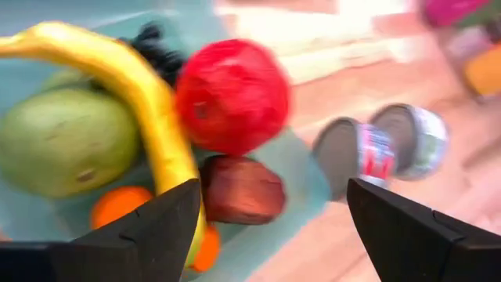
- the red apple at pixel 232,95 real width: 0.076 m
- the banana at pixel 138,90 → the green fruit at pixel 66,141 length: 0.053 m
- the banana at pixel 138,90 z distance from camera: 0.173 m
